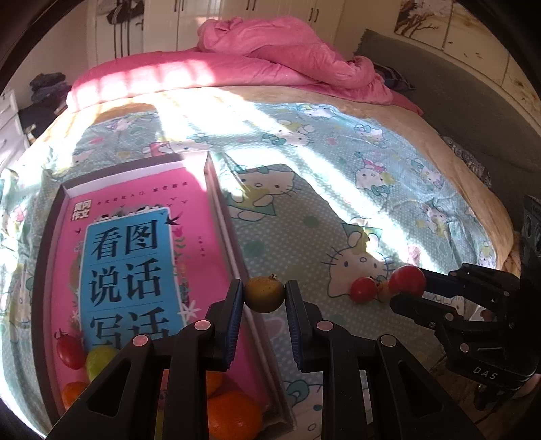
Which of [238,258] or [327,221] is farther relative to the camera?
[327,221]

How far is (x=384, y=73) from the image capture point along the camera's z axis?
3.324ft

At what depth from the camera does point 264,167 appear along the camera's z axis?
292 mm

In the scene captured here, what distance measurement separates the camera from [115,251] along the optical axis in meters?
0.172

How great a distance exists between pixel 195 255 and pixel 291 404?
0.532 ft

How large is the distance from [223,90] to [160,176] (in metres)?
0.425

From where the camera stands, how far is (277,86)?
1.921 ft

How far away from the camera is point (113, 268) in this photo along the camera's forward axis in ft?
0.530

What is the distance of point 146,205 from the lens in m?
0.211

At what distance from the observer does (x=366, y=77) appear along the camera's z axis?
0.569 meters

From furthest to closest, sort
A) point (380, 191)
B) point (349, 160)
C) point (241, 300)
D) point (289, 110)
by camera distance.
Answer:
point (289, 110), point (349, 160), point (380, 191), point (241, 300)

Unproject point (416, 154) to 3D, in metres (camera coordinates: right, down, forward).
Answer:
(0.415, -0.215, 0.438)

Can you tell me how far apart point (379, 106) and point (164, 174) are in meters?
1.007

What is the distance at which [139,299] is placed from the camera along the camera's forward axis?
15.3cm

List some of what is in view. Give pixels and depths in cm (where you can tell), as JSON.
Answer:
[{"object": "yellow-green fruit", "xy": [264, 293], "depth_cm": 11.0}, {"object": "small tomato", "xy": [69, 352]}, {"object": "small yellow fruit", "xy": [383, 291], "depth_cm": 19.1}, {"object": "box", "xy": [221, 203], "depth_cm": 20.0}, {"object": "green fruit", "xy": [100, 360]}]

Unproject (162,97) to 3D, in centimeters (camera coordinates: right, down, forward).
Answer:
(-28.6, -37.1, 43.7)

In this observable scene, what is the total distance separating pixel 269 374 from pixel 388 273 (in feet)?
0.588

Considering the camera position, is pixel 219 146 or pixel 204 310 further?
pixel 219 146
